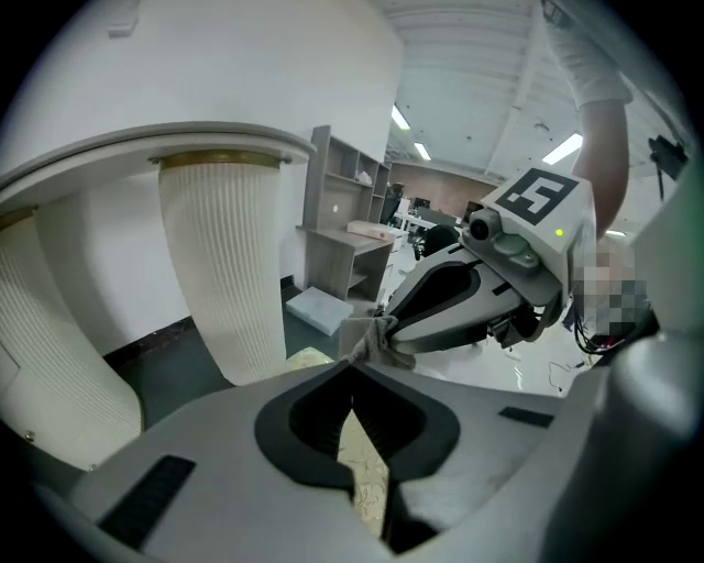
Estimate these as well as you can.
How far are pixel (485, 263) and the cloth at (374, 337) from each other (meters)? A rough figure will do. 0.11
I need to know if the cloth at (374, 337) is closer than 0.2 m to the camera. yes
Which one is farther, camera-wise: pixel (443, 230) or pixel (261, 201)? pixel (443, 230)
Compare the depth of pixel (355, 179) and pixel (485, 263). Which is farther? pixel (355, 179)
